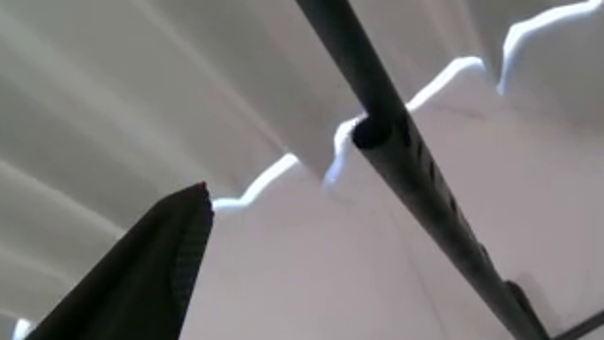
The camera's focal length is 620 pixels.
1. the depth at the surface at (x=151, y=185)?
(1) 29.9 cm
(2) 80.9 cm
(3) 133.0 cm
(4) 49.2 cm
(3)
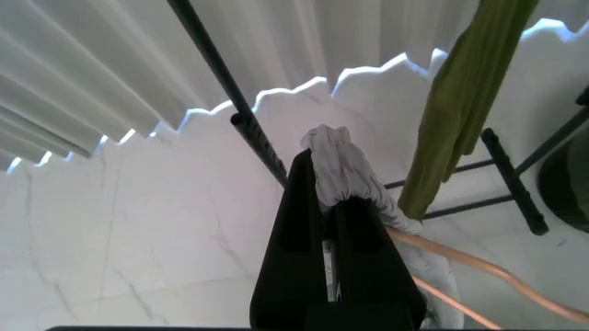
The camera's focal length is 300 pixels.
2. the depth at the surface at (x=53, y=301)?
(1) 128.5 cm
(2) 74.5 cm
(1)
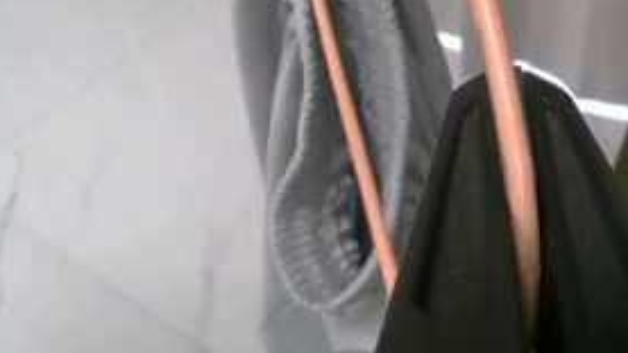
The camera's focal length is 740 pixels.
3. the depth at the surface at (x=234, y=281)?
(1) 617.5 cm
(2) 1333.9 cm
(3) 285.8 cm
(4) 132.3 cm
(4)
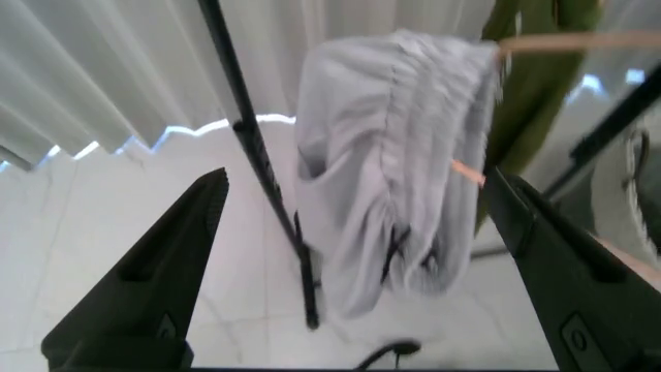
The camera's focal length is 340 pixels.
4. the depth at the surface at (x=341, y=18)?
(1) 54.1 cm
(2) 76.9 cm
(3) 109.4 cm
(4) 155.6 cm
(3)
